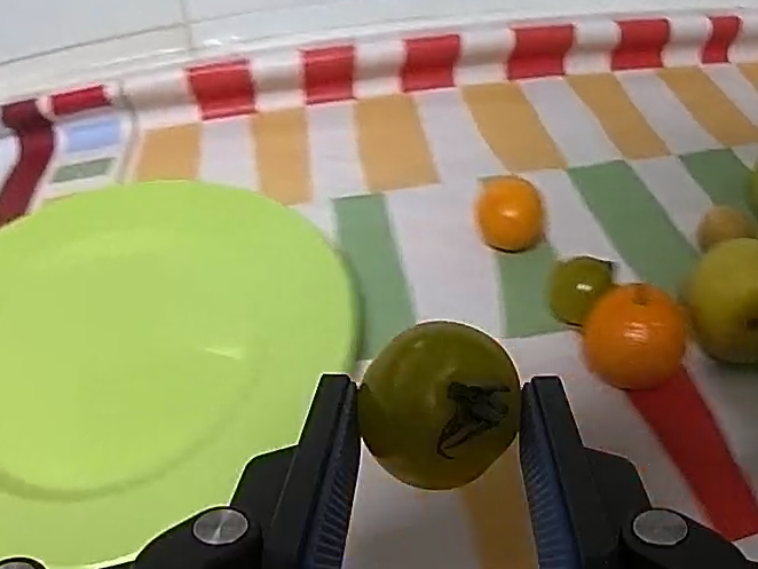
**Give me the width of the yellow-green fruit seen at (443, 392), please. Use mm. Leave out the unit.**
29

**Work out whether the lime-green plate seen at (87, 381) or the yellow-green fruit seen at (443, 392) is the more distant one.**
lime-green plate

